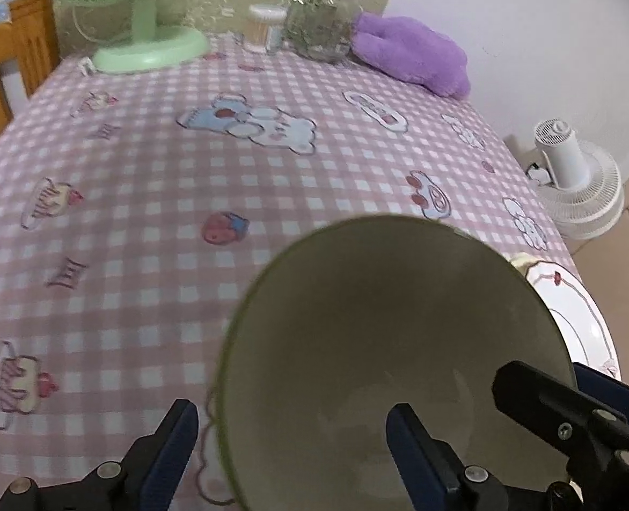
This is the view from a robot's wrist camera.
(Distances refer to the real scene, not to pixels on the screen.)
Checking: how far is the spot at pixel (x=10, y=249) from the spot at pixel (x=356, y=127)?
About 34.7 cm, straight-line.
What's the depth to the spot at pixel (x=10, y=249)?
The camera is 16.7 cm from the spot at pixel (x=10, y=249).
I'm checking: the spot at pixel (x=500, y=161) further than 30 cm from the camera? Write 1 for yes and 0 for no.
1
Distance of the spot at pixel (x=358, y=168) from camera < 20 cm? Write 1 for yes and 0 for no.
0
I want to know how far the spot at pixel (x=49, y=396) is from the camera.
The depth is 12.7 cm.
